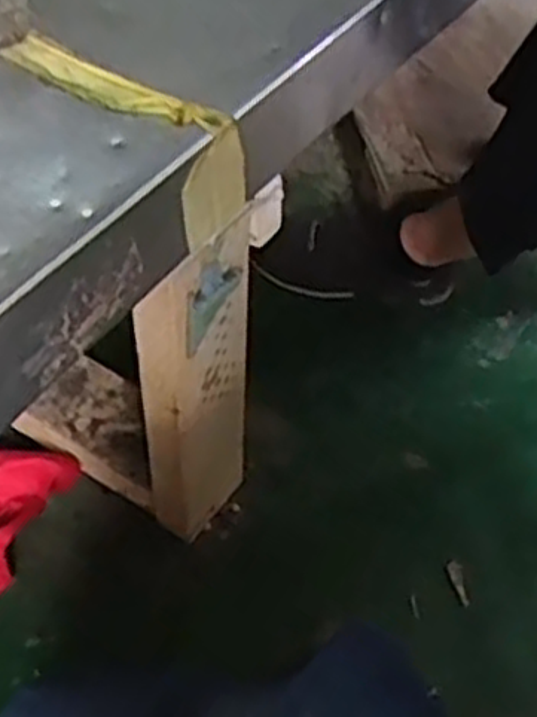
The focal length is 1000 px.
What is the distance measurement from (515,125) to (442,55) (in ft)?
1.482

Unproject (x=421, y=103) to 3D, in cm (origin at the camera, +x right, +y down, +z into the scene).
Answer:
(22.1, -36.6, 143.4)

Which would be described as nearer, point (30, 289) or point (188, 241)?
point (30, 289)

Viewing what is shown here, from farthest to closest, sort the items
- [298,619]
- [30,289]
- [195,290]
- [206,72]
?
[298,619]
[195,290]
[206,72]
[30,289]

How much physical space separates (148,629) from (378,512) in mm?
279

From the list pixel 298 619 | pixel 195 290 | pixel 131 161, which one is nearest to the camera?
pixel 131 161

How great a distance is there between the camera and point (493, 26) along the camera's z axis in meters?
1.541

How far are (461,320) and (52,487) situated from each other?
56.2 centimetres

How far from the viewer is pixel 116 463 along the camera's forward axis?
104.9 cm

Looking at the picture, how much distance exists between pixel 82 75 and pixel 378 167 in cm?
92.3

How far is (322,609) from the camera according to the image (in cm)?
104.7

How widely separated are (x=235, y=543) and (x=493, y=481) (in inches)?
12.19

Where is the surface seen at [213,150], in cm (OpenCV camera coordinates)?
(-2.4, -9.1, 44.5)

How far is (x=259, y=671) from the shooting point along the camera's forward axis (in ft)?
3.313

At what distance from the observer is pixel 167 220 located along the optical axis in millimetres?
437

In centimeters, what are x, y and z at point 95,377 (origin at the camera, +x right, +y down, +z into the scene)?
(-18.8, 2.1, 111.5)

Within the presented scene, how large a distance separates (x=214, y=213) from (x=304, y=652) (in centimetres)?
67.4

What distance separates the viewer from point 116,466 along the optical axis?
1.048 meters

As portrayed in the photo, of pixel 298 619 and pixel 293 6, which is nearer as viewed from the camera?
pixel 293 6

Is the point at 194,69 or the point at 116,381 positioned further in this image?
the point at 116,381

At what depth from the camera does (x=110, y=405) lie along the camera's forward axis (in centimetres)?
108.8

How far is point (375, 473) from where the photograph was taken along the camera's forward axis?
44.64 inches

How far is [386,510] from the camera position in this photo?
1.111 m
